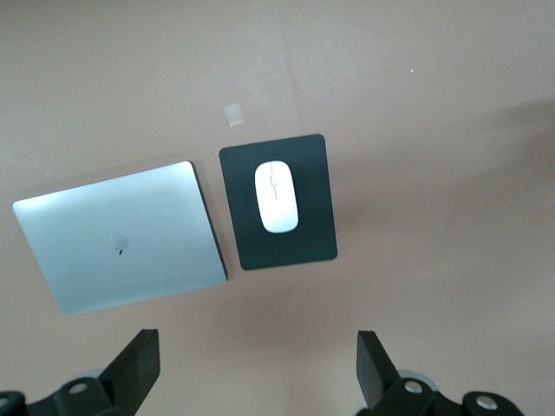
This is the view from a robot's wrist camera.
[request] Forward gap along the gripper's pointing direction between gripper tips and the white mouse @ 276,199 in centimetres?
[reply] roughly 35.8 cm
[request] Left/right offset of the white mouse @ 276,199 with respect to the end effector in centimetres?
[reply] right: 0.3 cm
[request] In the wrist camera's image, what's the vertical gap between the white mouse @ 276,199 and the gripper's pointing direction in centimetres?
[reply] up: 4.9 cm
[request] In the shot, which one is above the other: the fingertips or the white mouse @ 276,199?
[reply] the white mouse @ 276,199
